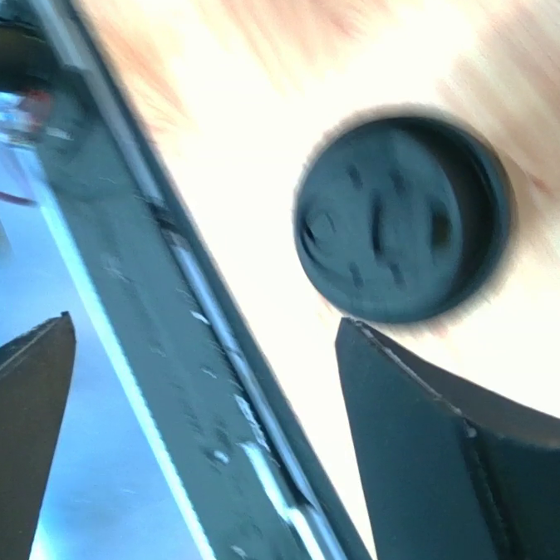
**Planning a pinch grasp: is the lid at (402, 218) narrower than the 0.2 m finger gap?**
Yes

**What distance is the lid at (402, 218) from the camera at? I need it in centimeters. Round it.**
19 cm.

